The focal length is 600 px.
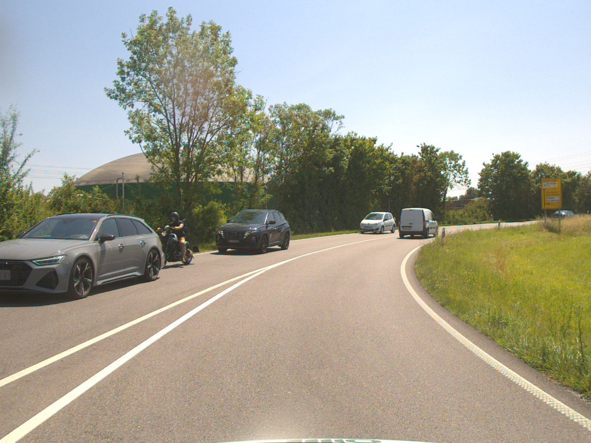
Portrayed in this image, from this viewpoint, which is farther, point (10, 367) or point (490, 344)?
point (490, 344)

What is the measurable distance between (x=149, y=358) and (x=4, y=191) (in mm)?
12907

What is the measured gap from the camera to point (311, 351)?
22.3ft

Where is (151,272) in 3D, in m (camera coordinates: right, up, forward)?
(-3.29, -1.12, 13.68)

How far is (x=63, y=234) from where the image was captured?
12408mm

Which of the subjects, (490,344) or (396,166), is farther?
(396,166)

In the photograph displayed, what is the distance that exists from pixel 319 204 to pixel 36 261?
3394 centimetres

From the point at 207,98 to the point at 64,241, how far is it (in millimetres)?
20172

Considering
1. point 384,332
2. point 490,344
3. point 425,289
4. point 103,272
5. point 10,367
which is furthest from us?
point 425,289

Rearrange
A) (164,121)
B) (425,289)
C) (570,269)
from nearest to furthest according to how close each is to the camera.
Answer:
(425,289), (570,269), (164,121)

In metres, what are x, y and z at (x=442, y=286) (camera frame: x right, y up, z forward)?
(3.00, -1.27, 12.15)

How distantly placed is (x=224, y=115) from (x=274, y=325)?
21389mm

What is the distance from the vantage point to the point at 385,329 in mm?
8036

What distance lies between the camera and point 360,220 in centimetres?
4888

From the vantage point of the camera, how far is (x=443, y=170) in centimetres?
6352

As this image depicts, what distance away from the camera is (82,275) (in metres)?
10.8

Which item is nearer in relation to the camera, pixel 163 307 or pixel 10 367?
pixel 10 367

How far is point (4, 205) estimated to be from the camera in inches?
677

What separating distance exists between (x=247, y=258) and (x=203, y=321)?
11580mm

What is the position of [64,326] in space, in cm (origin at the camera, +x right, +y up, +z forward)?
(-313, -136, 811)

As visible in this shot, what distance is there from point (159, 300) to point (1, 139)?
32.8 feet

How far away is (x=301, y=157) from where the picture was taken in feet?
135

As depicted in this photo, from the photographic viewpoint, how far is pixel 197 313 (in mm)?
9256
